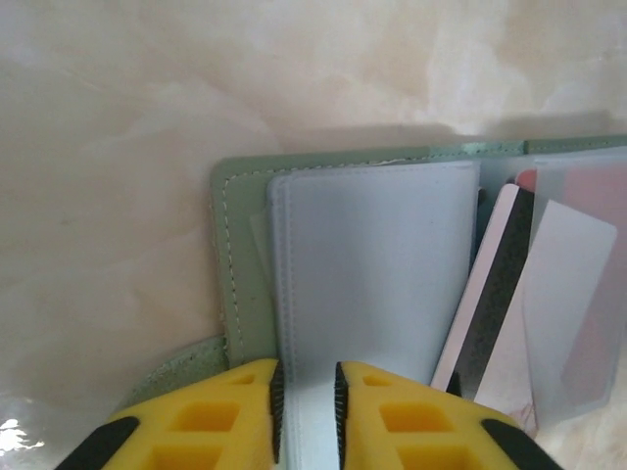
From the card holder at pixel <234, 255>, how far is the credit card at pixel <490, 294> in inches?
2.8
What's the depth of the credit card at pixel <490, 294> in this frame in inches?
4.3
What's the z-distance of the card holder at pixel <234, 255> from the camera in inches?
3.5
So how far away from us is the spot at <275, 173> in this picture in inches?
3.5
is the spot at <148, 307> closer than 4 inches to the camera
Return a boolean.
true
How much farther from the camera is the spot at <537, 184> than the spot at <112, 146> in inches?
1.2
Is it the spot at <36, 210> or the spot at <392, 211> that's farther from the camera?
spot at <392, 211>
